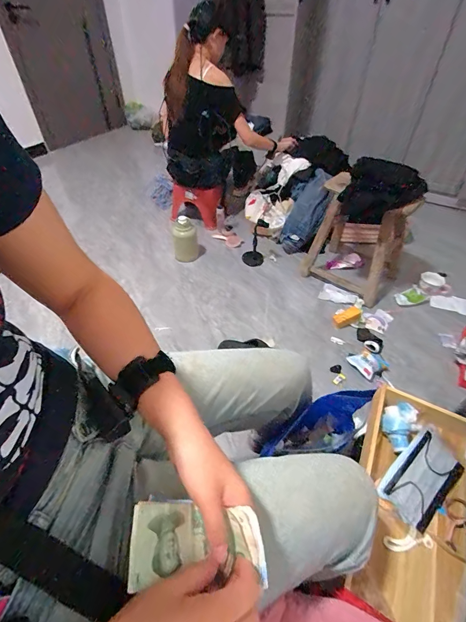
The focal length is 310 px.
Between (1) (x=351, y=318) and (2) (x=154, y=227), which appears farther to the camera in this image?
(2) (x=154, y=227)

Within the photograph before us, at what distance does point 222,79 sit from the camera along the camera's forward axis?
1380 millimetres

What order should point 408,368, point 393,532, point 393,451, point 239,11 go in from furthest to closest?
1. point 239,11
2. point 408,368
3. point 393,451
4. point 393,532

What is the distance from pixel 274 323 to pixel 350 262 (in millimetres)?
559

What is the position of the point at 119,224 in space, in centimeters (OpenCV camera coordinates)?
(-64.9, -49.8, 180.7)

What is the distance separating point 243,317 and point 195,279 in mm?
357

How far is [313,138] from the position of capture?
168.3 cm

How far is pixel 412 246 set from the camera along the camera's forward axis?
6.147 feet

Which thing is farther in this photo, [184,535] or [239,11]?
[239,11]

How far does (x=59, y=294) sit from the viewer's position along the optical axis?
33.8 cm

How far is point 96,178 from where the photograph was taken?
2114 millimetres

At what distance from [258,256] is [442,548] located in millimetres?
1303

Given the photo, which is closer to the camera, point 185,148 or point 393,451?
point 393,451

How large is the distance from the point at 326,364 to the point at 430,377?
372mm

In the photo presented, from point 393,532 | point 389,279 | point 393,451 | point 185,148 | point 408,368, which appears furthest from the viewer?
point 185,148

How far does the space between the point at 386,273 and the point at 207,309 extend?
0.84m

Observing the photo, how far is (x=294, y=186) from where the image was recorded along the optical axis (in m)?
1.65

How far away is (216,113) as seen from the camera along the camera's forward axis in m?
1.46

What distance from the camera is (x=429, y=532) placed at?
57.0 centimetres

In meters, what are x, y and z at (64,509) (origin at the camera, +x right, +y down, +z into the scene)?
(-0.160, 0.189, 0.300)

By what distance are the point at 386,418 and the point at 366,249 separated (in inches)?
46.12

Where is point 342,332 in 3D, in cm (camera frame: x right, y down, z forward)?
(44.4, 8.7, 126.9)

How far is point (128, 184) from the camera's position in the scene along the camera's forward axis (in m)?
2.10
